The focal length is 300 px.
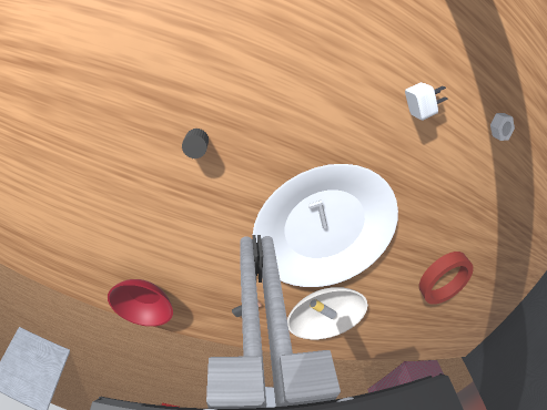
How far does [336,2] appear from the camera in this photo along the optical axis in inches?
9.07

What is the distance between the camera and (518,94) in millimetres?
298

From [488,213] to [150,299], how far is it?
1.760 feet

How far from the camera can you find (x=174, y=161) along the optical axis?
29.6cm

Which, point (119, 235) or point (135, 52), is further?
point (119, 235)

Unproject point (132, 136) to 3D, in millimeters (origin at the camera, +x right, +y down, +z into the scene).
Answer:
(-144, -68, 276)

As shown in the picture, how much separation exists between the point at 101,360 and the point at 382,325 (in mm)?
2284

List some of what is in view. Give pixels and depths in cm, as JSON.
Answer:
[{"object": "plate", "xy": [347, 221], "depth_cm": 35.7}, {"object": "battery", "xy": [323, 308], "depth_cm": 42.3}, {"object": "plug", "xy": [423, 100], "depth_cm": 26.3}, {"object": "cap", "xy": [195, 143], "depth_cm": 26.6}, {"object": "nut", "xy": [498, 124], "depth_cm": 30.2}, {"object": "hex key", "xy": [321, 212], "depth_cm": 33.8}]

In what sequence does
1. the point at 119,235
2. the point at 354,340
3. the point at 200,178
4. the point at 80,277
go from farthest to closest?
the point at 354,340
the point at 80,277
the point at 119,235
the point at 200,178

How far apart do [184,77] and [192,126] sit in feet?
0.166

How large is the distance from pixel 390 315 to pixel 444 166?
0.285 metres

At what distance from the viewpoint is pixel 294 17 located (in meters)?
0.235

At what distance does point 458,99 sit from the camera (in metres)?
0.294

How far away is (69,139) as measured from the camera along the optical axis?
0.873ft

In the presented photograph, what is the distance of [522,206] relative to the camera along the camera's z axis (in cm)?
40.6

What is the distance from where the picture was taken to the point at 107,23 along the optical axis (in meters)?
0.212

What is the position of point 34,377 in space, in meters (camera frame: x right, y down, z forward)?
(-1.663, 1.345, 1.432)

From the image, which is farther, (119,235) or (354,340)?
(354,340)
